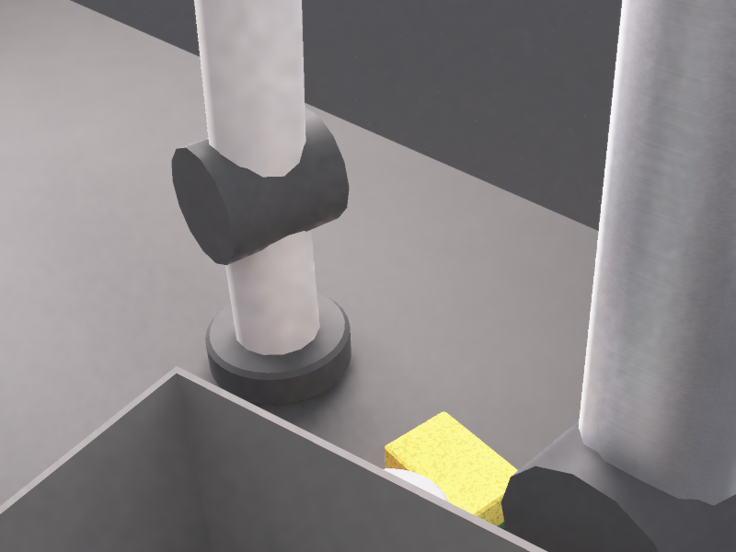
Question: Measure how far the surface at x=171, y=409 and the surface at x=193, y=467 are from each other.
A. 5.1 centimeters
B. 10.7 centimeters
Answer: A.

Question: Let me know the depth of the surface at x=193, y=467.
A. 58.0 centimeters
B. 34.9 centimeters
Answer: A.

Question: Figure out whether the surface at x=389, y=251 or the surface at x=105, y=463 is nearer the camera.
A. the surface at x=389, y=251
B. the surface at x=105, y=463
Answer: B.

Question: Which sits closer to the camera, the surface at x=284, y=494 or the surface at x=385, y=73, in this frame?
A. the surface at x=284, y=494
B. the surface at x=385, y=73
Answer: A.

Question: Work out how far the surface at x=267, y=513 is from the camera's viewpoint.
A. 38.0 centimeters
B. 55.9 centimeters
C. 25.8 centimeters
Answer: B.

Question: Work out how far the surface at x=171, y=409 is from the camera's viewpoint.
A. 54.6 centimeters
B. 34.0 centimeters
Answer: A.

